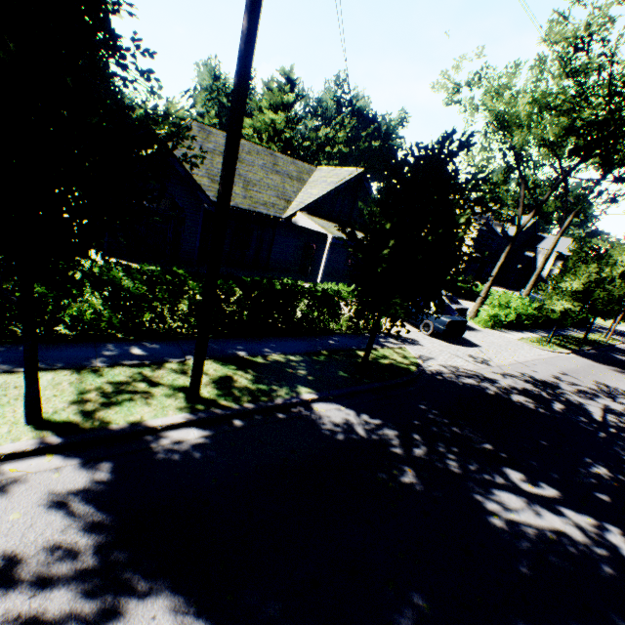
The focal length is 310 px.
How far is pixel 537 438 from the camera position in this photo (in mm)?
8117

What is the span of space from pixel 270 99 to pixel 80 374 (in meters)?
56.3

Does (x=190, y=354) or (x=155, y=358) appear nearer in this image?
(x=155, y=358)

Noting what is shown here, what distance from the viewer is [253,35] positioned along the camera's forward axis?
4.35m

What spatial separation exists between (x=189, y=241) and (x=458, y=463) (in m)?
15.2

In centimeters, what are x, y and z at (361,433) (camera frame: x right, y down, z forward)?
(104, 254, 659)

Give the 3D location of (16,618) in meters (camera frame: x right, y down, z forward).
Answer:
(-2.66, 2.74, 2.80)

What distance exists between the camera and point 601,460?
788cm

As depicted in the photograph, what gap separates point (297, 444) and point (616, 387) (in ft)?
55.4

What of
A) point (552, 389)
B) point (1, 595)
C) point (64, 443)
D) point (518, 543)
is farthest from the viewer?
point (552, 389)

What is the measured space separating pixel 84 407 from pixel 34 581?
263 cm

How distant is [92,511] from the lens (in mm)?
3820

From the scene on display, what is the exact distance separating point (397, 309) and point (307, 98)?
7852 centimetres

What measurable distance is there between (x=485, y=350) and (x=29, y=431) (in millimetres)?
16060

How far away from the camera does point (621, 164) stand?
16.4 meters

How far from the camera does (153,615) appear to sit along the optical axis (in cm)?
304

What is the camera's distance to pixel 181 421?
5.48 metres

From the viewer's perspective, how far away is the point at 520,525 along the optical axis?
5227 mm

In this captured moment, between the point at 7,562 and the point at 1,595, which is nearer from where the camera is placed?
the point at 1,595

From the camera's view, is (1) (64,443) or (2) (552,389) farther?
(2) (552,389)

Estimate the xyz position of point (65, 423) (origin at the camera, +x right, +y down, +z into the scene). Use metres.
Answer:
(-3.81, 1.71, 4.83)

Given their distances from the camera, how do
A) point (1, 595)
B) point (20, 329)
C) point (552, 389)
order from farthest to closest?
1. point (552, 389)
2. point (20, 329)
3. point (1, 595)

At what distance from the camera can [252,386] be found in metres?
7.05
